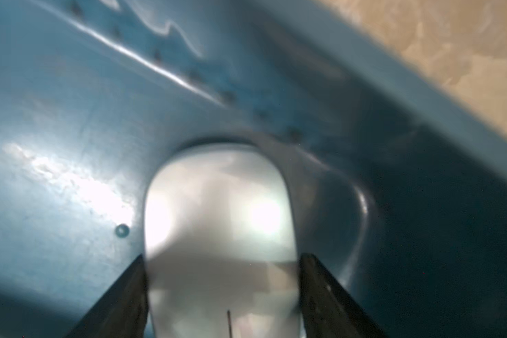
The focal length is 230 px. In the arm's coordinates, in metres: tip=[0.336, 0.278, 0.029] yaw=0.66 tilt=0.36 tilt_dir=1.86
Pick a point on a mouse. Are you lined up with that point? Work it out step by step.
Mouse: at (222, 215)
Spot straight below the gripper: (228, 269)
Gap right in the picture ≈ -0.003 m
Gap up in the picture ≈ 0.025 m
Picture right, in the arm's axes = (cos(yaw), sin(yaw)) = (cos(0.66), sin(0.66)) = (0.790, 0.613)
Picture up, in the arm's axes = (-sin(yaw), cos(yaw)) = (-0.613, 0.790)
Move = gap right × picture right + gap up × picture up = -0.003 × (0.790, 0.613) + 0.025 × (-0.613, 0.790) = (-0.018, 0.018) m
Goal = tip + move = (0.336, 0.278) + (-0.018, 0.018) = (0.318, 0.296) m
Distance to move = √((-0.018)² + 0.018²) = 0.025 m
Lined up (within 0.02 m)? 0.025 ≥ 0.02, so no
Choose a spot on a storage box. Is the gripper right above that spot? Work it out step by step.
Storage box: at (8, 84)
Spot straight below the gripper: (228, 269)
Gap right in the picture ≈ -0.082 m
Gap up in the picture ≈ 0.070 m
Picture right, in the arm's axes = (cos(yaw), sin(yaw)) = (cos(0.66), sin(0.66)) = (0.790, 0.613)
Picture up, in the arm's axes = (-sin(yaw), cos(yaw)) = (-0.613, 0.790)
Move = gap right × picture right + gap up × picture up = -0.082 × (0.790, 0.613) + 0.070 × (-0.613, 0.790) = (-0.108, 0.005) m
Goal = tip + move = (0.336, 0.278) + (-0.108, 0.005) = (0.228, 0.283) m
Distance to move = √((-0.108)² + 0.005²) = 0.108 m
Lined up (within 0.02 m)? 0.108 ≥ 0.02, so no
